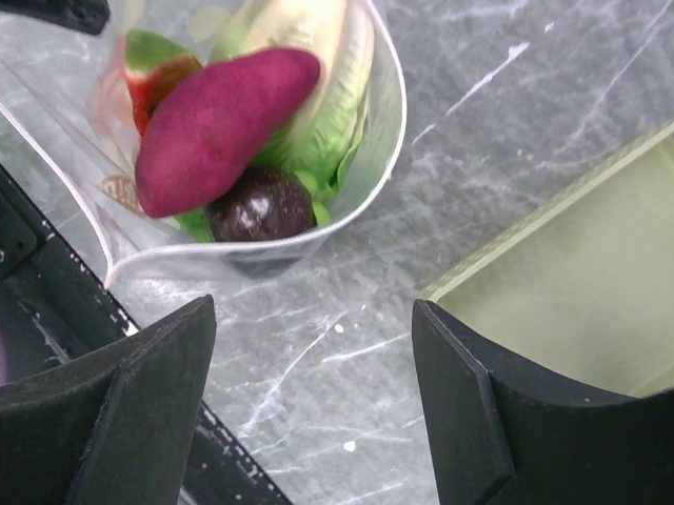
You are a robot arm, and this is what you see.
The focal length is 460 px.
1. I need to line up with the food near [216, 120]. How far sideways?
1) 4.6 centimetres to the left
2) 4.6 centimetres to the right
1)
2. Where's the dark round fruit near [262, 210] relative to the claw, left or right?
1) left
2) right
1)
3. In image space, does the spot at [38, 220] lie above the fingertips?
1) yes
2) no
1)
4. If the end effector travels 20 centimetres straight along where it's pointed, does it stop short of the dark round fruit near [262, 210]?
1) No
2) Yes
1)
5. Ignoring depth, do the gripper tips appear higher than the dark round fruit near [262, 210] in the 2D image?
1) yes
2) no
2)
